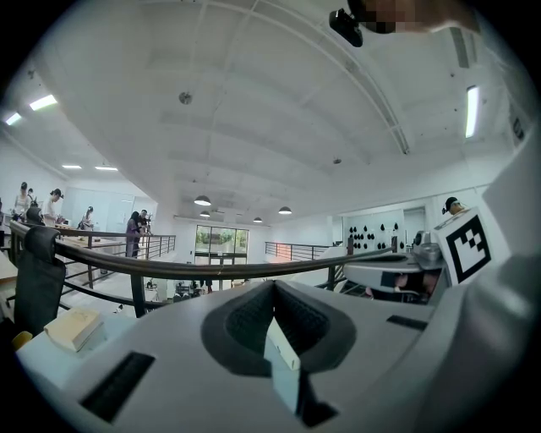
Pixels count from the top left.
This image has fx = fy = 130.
| camera-nearest of pixel 329,220 and pixel 232,194 | Pixel 329,220. |
| viewer distance to the railing at 211,269 | 2.0 feet. |
